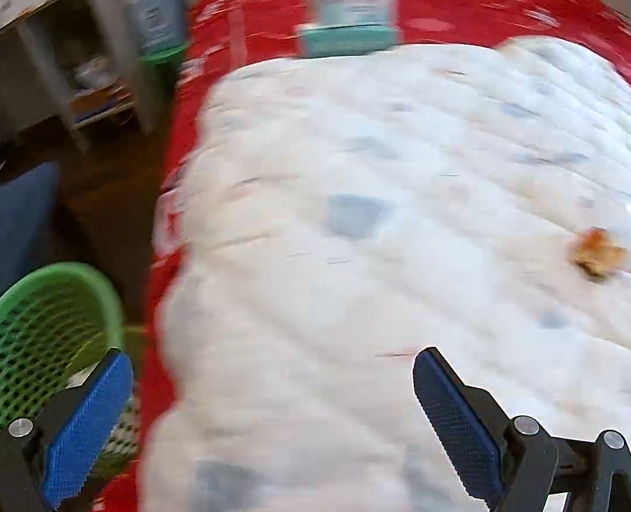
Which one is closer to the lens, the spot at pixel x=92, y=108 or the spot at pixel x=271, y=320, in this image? the spot at pixel x=271, y=320
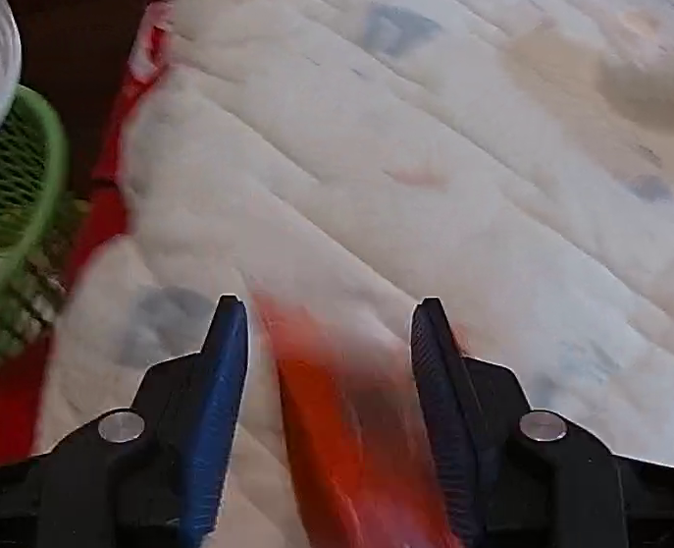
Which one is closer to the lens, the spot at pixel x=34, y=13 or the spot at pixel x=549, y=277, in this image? the spot at pixel x=549, y=277
